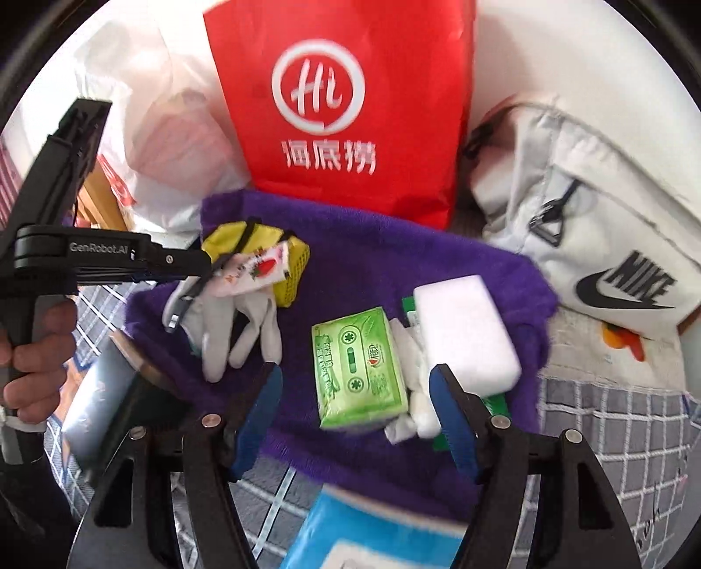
Depth of the white glove at (215, 335) from the viewer, in mm? Format: JSON -> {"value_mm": 177}
How wide is the green tissue pack at (359, 368), for grasping purposes, in mm? Format: JSON -> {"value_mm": 54}
Work out how far the white sponge at (465, 328) is from the camera's viewpoint. [mm] Format: JSON -> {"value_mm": 154}
What's the camera depth reading for the light-blue packet at (386, 525), in mm? Format: JSON -> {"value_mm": 89}
